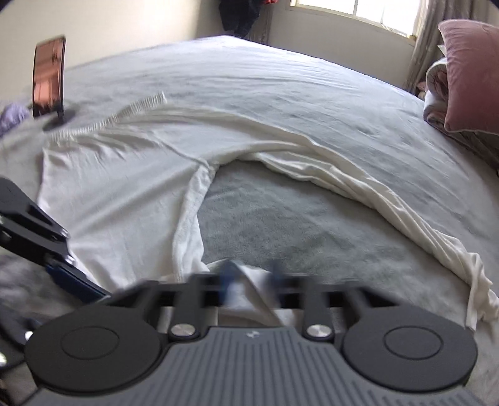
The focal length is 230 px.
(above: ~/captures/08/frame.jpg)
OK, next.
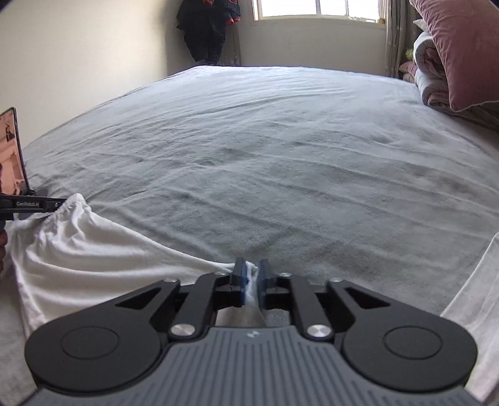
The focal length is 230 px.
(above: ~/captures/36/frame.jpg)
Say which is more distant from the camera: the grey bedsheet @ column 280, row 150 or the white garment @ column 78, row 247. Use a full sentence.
Out of the grey bedsheet @ column 280, row 150 and the white garment @ column 78, row 247, the one further from the camera is the grey bedsheet.
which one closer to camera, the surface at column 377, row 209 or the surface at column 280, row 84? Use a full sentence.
From the camera's viewpoint, the closer of the surface at column 377, row 209 and the surface at column 280, row 84 is the surface at column 377, row 209.
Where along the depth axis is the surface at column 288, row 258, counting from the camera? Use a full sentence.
From the viewpoint of this photo, the surface at column 288, row 258 is 0.172 m away.
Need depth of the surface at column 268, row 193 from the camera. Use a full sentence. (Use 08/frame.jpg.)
By my estimate, the surface at column 268, row 193 is 0.229 m from the camera.
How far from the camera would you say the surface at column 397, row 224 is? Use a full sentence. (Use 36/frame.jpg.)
The distance between the camera and the surface at column 397, row 224 comes out to 0.187 m.
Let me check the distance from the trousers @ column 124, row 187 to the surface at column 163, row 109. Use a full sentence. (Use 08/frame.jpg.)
The distance separating the trousers @ column 124, row 187 and the surface at column 163, row 109 is roughly 0.214 m.
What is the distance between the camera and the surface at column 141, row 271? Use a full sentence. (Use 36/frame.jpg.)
The distance from the camera to the surface at column 141, row 271 is 0.164 m.
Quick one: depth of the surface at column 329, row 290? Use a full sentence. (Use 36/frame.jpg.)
The distance between the camera and the surface at column 329, row 290 comes out to 0.084 m.
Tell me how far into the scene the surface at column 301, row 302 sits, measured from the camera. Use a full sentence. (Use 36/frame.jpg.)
From where the picture was taken, the surface at column 301, row 302 is about 0.074 m away.
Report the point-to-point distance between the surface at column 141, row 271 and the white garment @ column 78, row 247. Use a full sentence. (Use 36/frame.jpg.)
The distance separating the surface at column 141, row 271 and the white garment @ column 78, row 247 is roughly 0.072 m.
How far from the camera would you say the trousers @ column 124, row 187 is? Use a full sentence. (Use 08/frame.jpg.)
The distance between the camera and the trousers @ column 124, row 187 comes out to 0.216 m.
